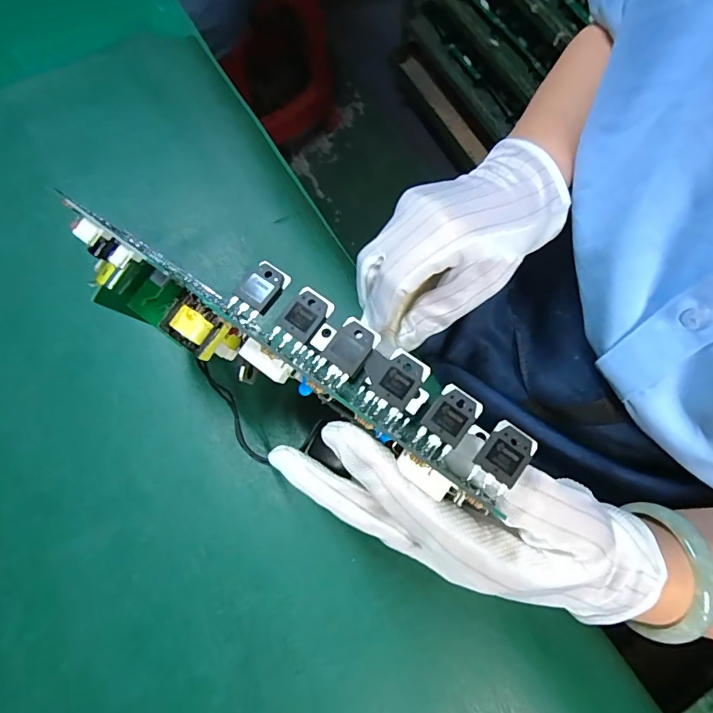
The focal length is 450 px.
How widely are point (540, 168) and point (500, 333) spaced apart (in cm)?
14.1

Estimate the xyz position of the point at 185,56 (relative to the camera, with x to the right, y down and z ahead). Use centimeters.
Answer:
(-15.1, -26.5, 40.1)

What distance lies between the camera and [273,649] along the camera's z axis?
0.243m

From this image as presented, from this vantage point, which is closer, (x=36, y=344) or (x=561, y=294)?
(x=36, y=344)

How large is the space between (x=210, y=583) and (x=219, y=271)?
201 millimetres

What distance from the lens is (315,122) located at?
125.1 centimetres

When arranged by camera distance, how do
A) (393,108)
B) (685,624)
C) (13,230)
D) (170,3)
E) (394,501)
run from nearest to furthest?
(394,501)
(685,624)
(13,230)
(170,3)
(393,108)

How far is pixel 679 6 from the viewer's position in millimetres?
215

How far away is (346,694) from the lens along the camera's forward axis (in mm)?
235

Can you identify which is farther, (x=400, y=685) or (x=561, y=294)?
(x=561, y=294)

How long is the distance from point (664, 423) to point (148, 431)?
313 mm

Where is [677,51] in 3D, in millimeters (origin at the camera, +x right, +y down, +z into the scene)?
(158, -150, 223)

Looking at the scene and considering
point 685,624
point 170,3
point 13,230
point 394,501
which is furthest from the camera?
point 170,3

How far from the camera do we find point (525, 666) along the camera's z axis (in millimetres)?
239

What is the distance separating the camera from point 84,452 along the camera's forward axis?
280 mm

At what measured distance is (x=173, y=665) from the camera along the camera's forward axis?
0.799 feet

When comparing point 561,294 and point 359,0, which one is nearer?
point 561,294

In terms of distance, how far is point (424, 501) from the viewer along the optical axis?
6.87 inches

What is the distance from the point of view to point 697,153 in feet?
0.714

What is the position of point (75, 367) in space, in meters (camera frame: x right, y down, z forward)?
(-0.186, 0.008, 0.301)

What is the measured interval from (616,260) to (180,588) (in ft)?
1.018

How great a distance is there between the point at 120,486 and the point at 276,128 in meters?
1.079

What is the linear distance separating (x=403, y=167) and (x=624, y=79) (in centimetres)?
104.8
